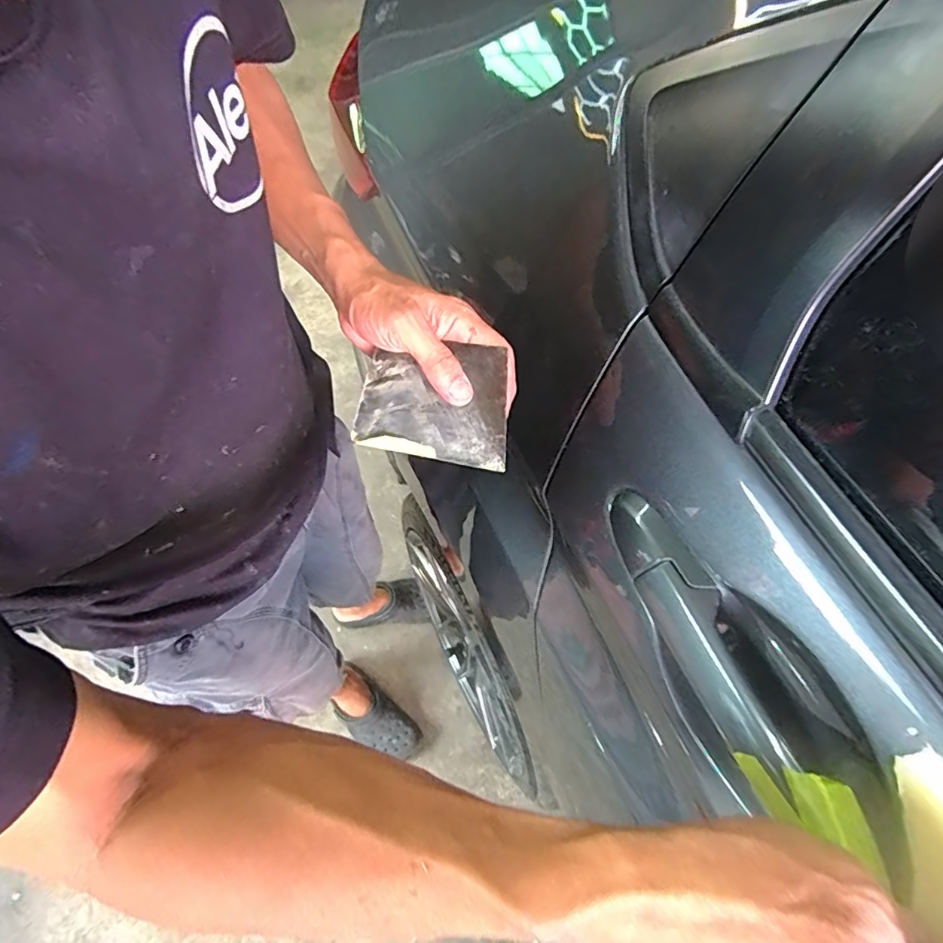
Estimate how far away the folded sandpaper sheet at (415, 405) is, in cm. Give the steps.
Opposite edges: (354, 416), (506, 416)
Physical size ≈ 11.0 cm
Size in pixels = 506 - 354 = 152 px
Focal length ≈ 520 px
Distance from the camera = focal length × physical size / size in pixels = 520 × 11.0 / 152 = 37.6 cm
